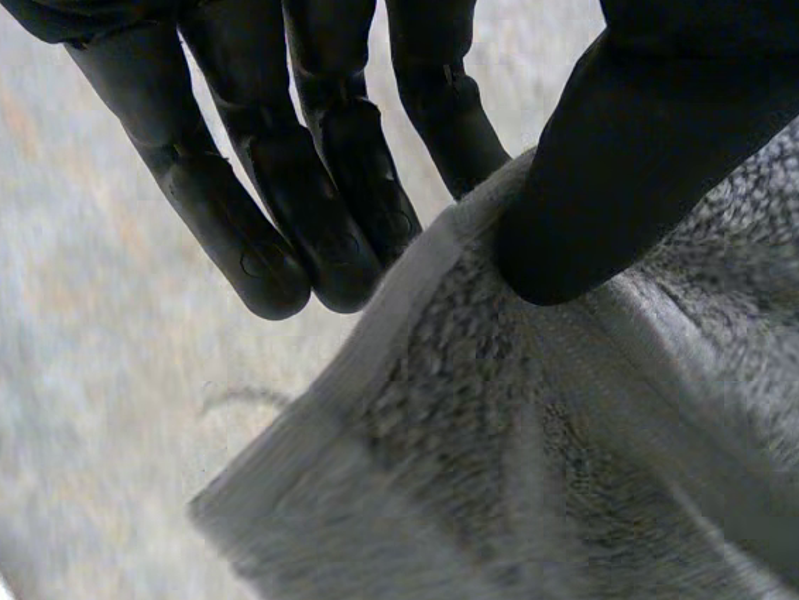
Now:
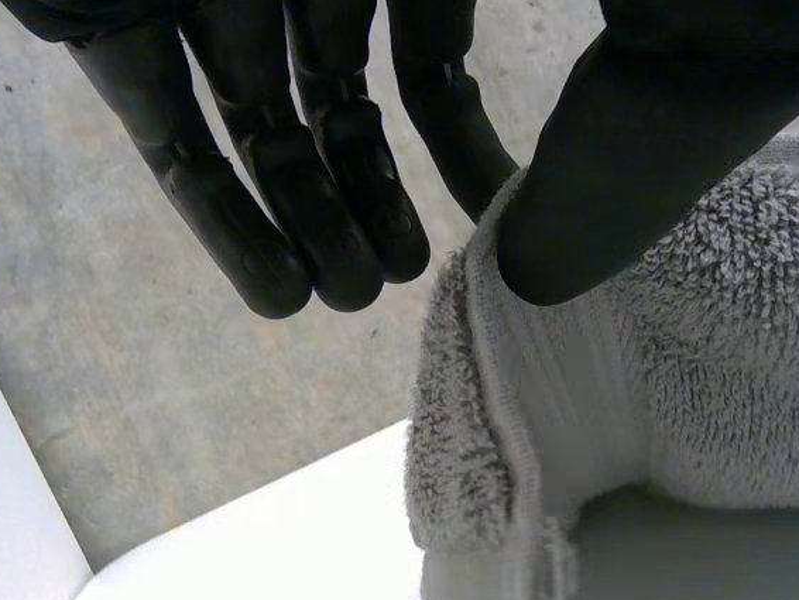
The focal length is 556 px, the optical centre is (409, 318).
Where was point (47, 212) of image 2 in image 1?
[29, 385]
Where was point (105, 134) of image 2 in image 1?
[80, 304]
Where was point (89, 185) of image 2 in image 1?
[69, 354]
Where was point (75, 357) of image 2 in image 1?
[66, 522]
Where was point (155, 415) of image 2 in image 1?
[150, 568]
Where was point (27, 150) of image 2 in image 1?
[5, 327]
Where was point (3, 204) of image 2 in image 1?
out of view
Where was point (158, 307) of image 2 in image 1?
[145, 464]
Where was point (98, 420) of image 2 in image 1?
[93, 579]
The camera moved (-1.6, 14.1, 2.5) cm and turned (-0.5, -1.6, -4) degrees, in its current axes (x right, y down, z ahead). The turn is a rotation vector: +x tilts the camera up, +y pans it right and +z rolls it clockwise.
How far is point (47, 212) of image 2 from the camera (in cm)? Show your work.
Same point in image 1: (29, 385)
Lens distortion: small
Without the rotation = (29, 385) rotated by (0.5, 1.6, 4) degrees = (48, 353)
Disparity in y = 353 - 212 = 141 px
Pixels from centre = 353 - 318 = 35 px
Depth = (focal length * move down - pixels from centre * move ahead) / disparity = (556 * 14.1 - 35 * 2.5) / 141 = (7839.6 - 87.5) / 141 = 7752.1 / 141 = 55.0 cm
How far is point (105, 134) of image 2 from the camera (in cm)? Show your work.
Same point in image 1: (80, 304)
Lens distortion: small
Without the rotation = (80, 304) rotated by (0.5, 1.6, 4) degrees = (102, 277)
Disparity in y = 277 - 134 = 143 px
Pixels from centre = 277 - 318 = -41 px
Depth = (focal length * move down - pixels from centre * move ahead) / disparity = (556 * 14.1 - (-41) * 2.5) / 143 = (7839.6 - (-102.5)) / 143 = 7942.1 / 143 = 55.5 cm
